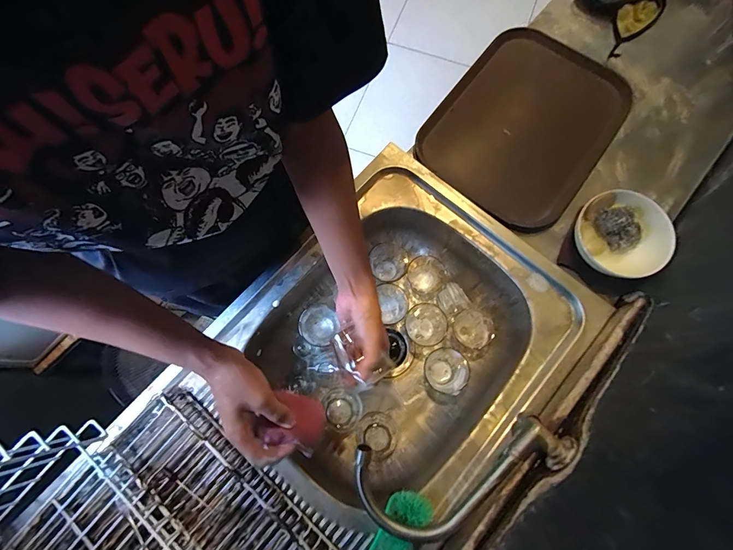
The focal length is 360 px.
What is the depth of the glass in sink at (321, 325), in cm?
69.5
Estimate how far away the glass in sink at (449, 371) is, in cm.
67.0
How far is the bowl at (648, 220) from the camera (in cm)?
61.5
